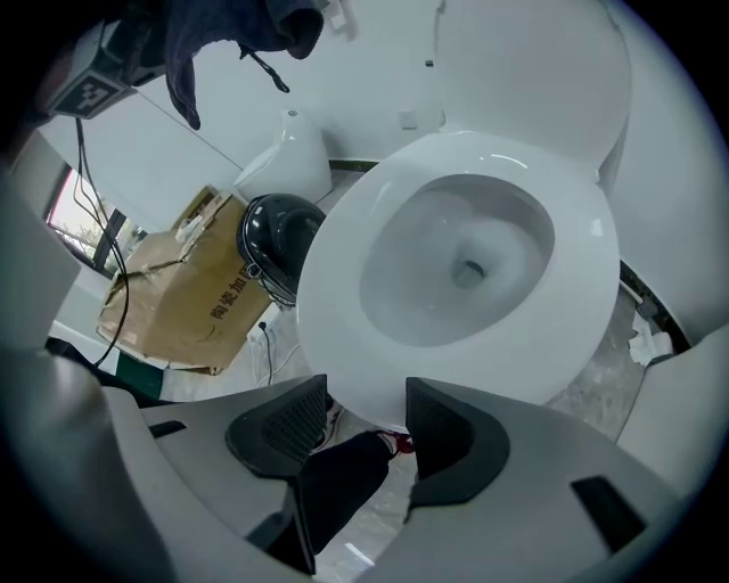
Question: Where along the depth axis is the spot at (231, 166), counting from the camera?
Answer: The spot at (231, 166) sits about 0.968m away.

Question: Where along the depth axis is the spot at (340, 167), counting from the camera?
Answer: The spot at (340, 167) sits about 1.184m away.

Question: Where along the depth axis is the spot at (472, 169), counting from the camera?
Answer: The spot at (472, 169) sits about 0.212m away.

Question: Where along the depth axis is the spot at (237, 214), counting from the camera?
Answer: The spot at (237, 214) sits about 0.474m away.

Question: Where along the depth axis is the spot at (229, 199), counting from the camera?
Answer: The spot at (229, 199) sits about 0.439m away.

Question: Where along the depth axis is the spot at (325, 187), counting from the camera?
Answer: The spot at (325, 187) sits about 1.020m away.

